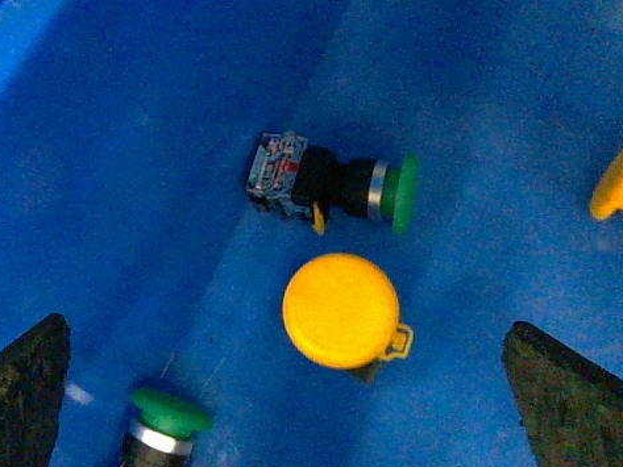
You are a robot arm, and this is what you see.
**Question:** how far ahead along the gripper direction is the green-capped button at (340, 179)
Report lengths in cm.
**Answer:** ~14.5 cm

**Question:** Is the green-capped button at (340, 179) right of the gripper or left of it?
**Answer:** Right

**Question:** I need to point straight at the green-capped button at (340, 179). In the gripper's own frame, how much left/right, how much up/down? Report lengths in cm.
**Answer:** 4.1 cm to the right / 3.9 cm down

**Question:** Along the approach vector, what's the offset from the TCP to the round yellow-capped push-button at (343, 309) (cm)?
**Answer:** ~7.5 cm

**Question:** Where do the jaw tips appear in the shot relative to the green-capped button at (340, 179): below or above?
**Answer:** Below

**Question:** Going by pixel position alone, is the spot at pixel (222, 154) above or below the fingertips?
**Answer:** Above

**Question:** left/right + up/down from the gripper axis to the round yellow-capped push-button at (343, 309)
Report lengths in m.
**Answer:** 0.032 m to the right / 0.060 m down

